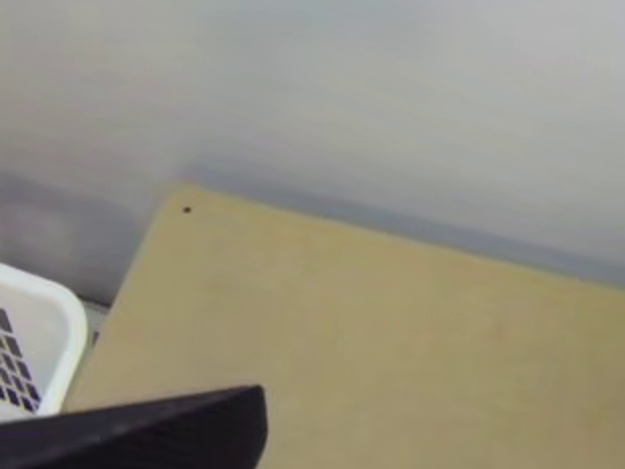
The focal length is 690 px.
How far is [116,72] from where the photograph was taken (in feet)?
2.01

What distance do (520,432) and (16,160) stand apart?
61.5cm

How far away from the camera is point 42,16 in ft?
1.91

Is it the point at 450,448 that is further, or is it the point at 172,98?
the point at 172,98

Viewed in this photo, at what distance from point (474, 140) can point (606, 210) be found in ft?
0.46

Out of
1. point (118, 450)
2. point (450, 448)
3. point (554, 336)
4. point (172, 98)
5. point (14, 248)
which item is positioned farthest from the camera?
point (14, 248)

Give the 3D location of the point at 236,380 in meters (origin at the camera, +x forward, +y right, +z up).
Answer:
(0.509, -0.059, -0.108)

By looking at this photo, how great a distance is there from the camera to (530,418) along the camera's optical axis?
0.49 metres

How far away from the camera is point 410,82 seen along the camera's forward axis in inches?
21.19

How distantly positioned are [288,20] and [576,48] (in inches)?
8.77

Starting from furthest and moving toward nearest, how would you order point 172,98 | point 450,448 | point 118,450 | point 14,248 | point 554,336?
point 14,248, point 172,98, point 554,336, point 450,448, point 118,450

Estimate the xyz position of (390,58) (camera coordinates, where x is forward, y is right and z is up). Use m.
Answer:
(0.528, 0.058, 0.138)

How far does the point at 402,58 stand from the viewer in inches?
20.65

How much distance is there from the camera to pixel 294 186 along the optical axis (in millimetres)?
664

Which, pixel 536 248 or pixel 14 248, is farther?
pixel 14 248

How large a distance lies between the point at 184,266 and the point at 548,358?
30.8cm

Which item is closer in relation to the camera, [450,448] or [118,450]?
[118,450]

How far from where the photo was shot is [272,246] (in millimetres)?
588

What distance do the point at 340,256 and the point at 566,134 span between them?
21.5 centimetres

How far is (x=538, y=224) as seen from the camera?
616 millimetres

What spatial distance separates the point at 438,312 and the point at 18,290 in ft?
1.18

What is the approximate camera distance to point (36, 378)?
0.65 metres

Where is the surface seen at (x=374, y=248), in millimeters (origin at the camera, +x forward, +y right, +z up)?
(591, 53, -12)
